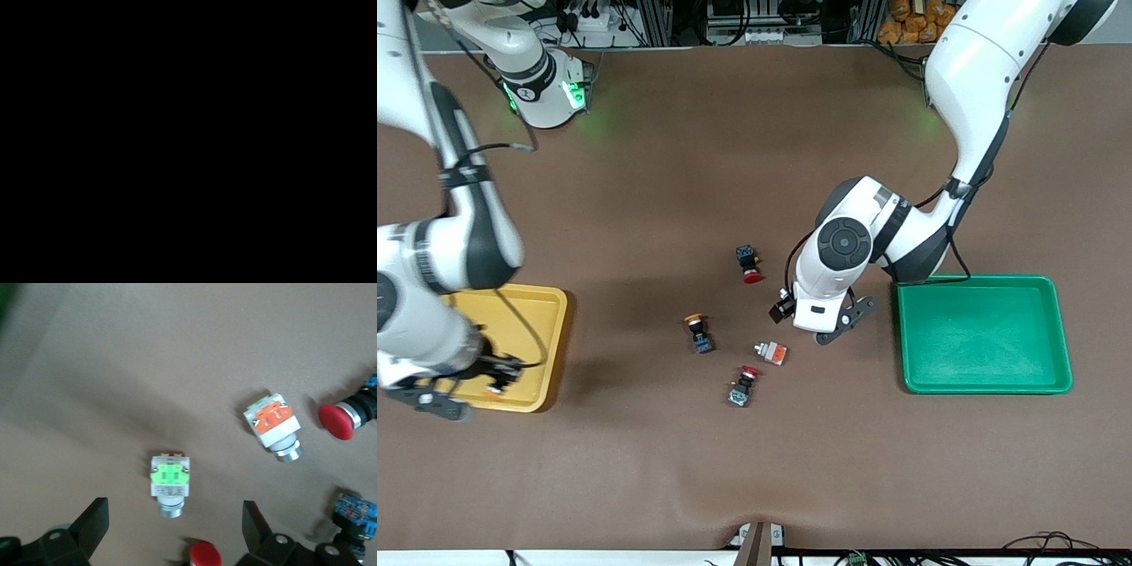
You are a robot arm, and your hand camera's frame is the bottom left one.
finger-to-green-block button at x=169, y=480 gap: 0.054 m
